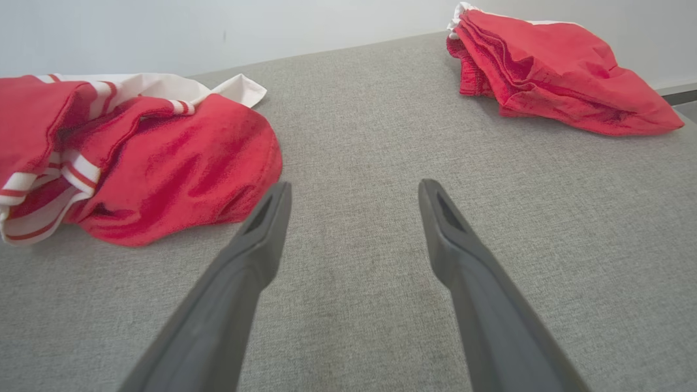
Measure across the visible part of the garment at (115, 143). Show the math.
Physical size ~ 10.8 cm
Endpoints: (115, 75), (115, 244)
Size in pixels = 244 - 75 = 169 px
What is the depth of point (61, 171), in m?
0.178
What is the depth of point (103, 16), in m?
0.497
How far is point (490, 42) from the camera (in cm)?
26.6
